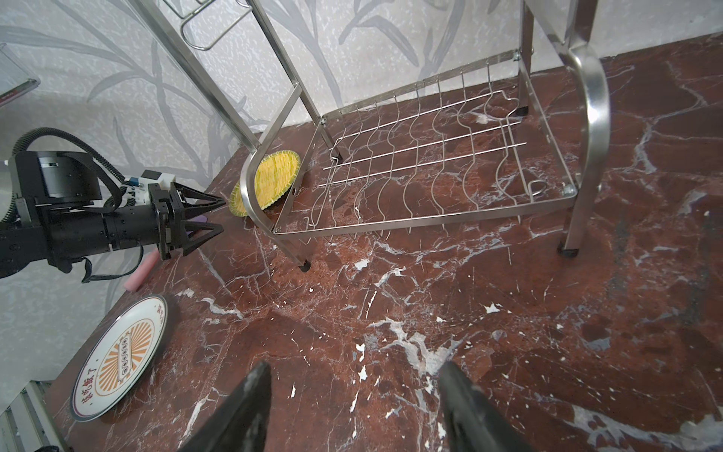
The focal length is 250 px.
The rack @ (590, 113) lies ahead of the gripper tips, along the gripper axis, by 0.116 m.
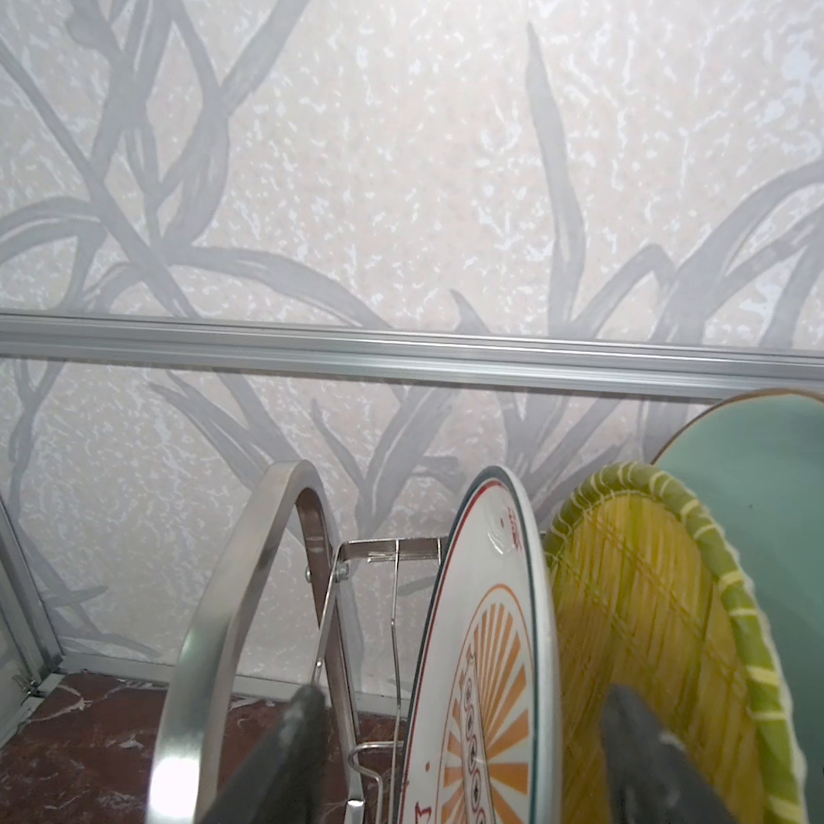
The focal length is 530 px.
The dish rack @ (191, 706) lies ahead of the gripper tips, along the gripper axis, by 0.023 m.
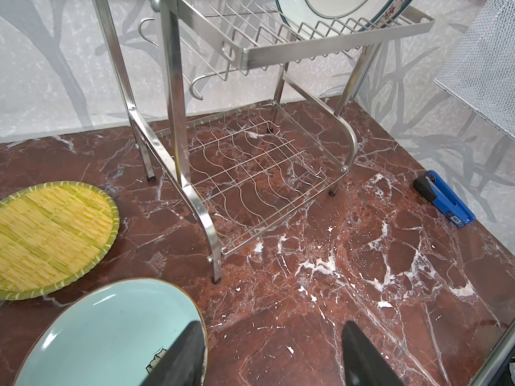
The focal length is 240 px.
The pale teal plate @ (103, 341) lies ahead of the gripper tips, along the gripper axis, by 0.136 m.
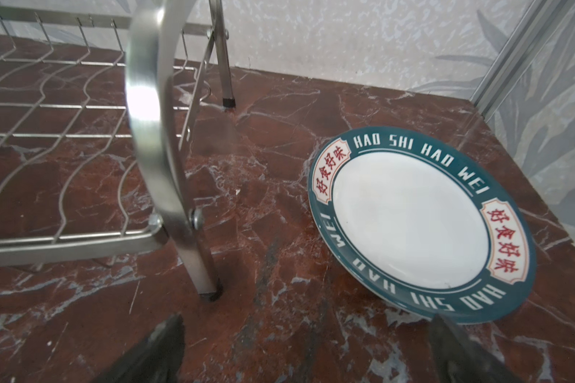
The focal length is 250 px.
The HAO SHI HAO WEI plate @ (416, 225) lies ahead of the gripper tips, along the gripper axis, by 0.130 m.
